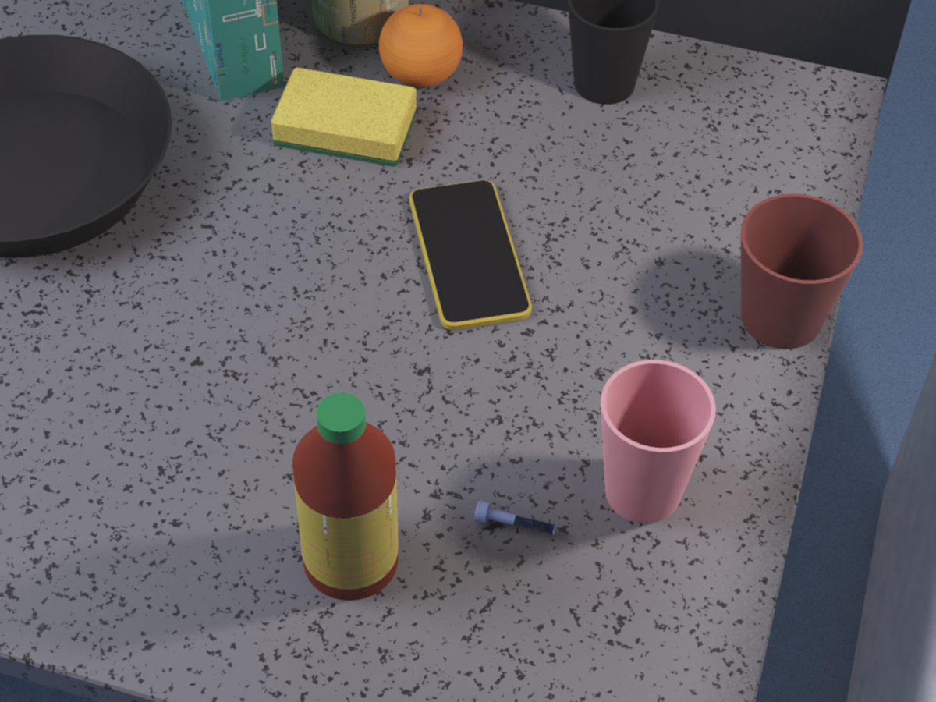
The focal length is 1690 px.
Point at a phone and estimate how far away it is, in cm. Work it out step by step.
Location: (469, 255)
Edge pixels: (426, 265), (512, 243)
Span in pixels = √((512 - 426)² + (265 - 243)²) = 89 px
True span ≈ 7.3 cm
Distance from the camera = focal length × true span / span in pixels = 1690 × 7.3 / 89 = 138.6 cm
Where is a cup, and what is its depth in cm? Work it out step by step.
Location: (607, 49)
Edge pixels: (572, 52), (645, 52)
Span in pixels = 645 - 572 = 73 px
True span ≈ 6.2 cm
Distance from the camera = focal length × true span / span in pixels = 1690 × 6.2 / 73 = 143.5 cm
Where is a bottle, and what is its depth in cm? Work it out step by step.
Location: (346, 501)
Edge pixels: (296, 498), (396, 494)
Span in pixels = √((396 - 296)² + (498 - 494)²) = 100 px
True span ≈ 6.5 cm
Distance from the camera = focal length × true span / span in pixels = 1690 × 6.5 / 100 = 109.8 cm
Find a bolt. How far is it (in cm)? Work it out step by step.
Location: (510, 519)
Edge pixels: (476, 510), (555, 530)
Span in pixels = √((555 - 476)² + (530 - 510)²) = 81 px
True span ≈ 5.7 cm
Distance from the camera = focal length × true span / span in pixels = 1690 × 5.7 / 81 = 118.9 cm
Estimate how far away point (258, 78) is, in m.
1.458
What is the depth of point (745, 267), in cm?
125.8
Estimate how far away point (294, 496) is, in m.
1.210
